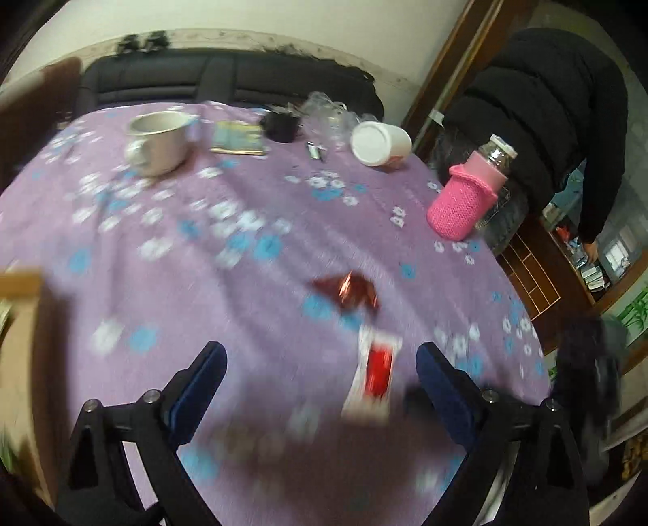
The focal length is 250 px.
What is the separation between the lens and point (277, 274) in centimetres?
21.6

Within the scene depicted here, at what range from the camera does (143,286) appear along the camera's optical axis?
163mm

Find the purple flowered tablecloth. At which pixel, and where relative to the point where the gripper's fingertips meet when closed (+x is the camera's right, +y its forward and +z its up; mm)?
[243, 251], offset (-69, 86, 55)

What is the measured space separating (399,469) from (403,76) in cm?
194.2

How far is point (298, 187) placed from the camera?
31.5cm

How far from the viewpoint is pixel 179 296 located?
0.562ft

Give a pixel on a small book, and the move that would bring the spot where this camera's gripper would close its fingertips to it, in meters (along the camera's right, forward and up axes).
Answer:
(239, 138), offset (-0.130, 0.211, 0.251)

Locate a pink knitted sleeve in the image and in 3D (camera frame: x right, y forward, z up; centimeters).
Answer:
(466, 202), at (21.5, 31.5, 10.5)

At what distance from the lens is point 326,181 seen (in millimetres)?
345

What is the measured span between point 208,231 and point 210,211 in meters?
0.03

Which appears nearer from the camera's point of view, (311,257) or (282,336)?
(282,336)

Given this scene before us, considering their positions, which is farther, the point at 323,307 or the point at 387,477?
the point at 323,307

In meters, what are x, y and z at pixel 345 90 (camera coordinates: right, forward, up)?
(0.139, 1.132, 1.042)

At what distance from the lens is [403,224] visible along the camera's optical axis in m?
0.34

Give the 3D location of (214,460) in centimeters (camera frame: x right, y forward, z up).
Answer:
(-6.6, 11.3, -11.6)

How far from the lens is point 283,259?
0.23 metres

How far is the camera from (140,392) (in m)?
0.12

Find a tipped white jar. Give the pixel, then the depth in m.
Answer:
(379,142), 0.389 m

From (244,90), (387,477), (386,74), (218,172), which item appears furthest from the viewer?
(386,74)

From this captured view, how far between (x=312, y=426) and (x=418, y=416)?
93 mm

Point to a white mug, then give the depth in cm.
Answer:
(158, 142), 20.3 cm

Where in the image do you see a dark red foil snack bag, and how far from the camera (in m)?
[348, 292], 0.196 m

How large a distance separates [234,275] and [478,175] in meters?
0.34
